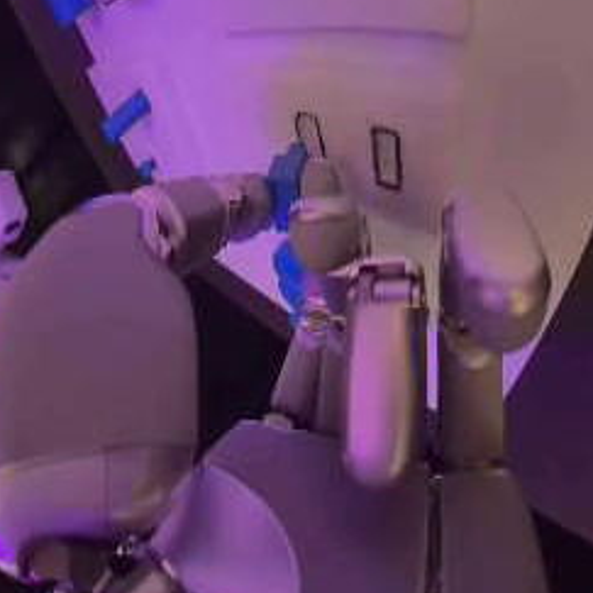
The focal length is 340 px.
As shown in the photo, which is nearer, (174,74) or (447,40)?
(447,40)

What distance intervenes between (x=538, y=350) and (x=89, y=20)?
1.152 ft

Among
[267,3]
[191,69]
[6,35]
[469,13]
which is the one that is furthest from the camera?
[6,35]

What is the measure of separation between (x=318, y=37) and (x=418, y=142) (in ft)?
0.149

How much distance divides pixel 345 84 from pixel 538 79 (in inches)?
2.52

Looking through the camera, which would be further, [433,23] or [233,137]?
[233,137]

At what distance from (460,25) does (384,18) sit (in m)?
0.022

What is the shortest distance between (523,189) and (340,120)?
0.069 m

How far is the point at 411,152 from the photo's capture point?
4.28 inches

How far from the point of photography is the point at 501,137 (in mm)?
86

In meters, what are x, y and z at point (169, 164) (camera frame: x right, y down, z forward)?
(-0.108, -0.089, 0.258)

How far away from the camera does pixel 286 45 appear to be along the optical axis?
0.111m

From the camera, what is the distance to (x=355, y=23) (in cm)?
8.6

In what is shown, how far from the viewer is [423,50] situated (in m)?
0.083

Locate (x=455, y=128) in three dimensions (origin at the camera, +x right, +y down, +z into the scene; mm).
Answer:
(51, -40, 93)

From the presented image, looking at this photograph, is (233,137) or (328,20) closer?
(328,20)

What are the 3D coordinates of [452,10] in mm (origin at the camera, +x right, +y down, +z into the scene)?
(43, -57, 68)

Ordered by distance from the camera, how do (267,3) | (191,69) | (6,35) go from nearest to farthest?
(267,3) < (191,69) < (6,35)

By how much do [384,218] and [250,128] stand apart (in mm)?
77

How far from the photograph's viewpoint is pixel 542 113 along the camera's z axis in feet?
0.239

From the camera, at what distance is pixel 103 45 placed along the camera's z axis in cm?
20.4

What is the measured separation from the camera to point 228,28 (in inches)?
4.66

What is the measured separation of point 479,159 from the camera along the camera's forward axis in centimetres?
9.5
